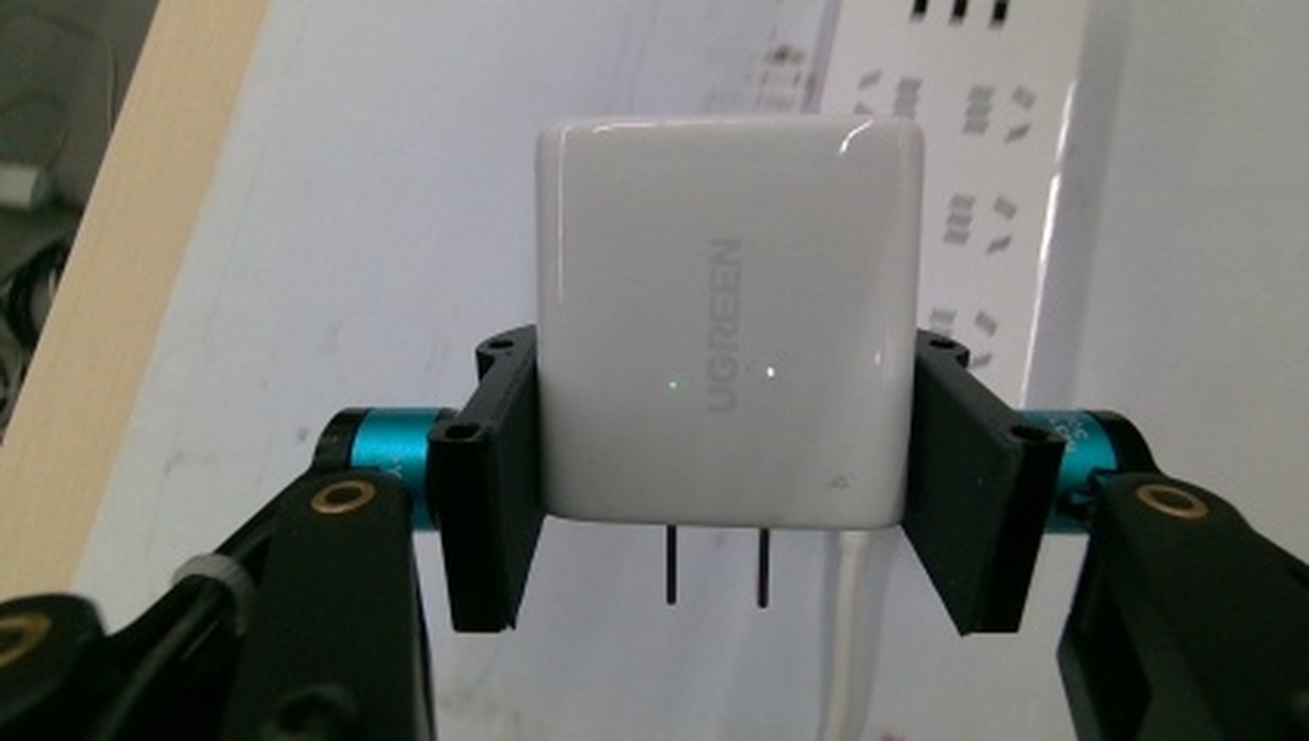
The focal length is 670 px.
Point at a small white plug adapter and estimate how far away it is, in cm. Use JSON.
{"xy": [730, 223], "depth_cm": 8.4}
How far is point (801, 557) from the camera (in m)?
0.248
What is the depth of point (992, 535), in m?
0.072
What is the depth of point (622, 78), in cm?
30.0
